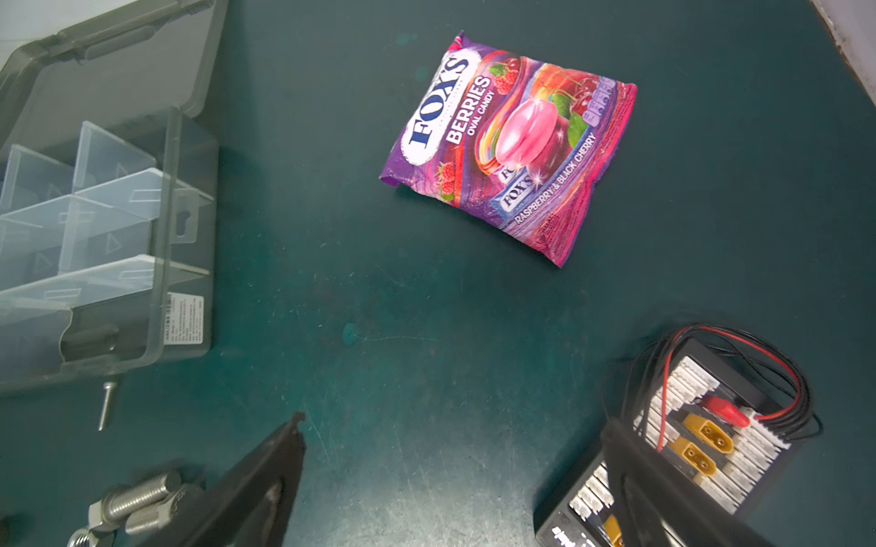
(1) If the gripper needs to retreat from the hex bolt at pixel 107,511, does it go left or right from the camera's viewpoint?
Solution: Right
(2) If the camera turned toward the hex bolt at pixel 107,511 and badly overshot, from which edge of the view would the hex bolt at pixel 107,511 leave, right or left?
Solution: Right
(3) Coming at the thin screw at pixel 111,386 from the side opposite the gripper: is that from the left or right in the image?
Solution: Left
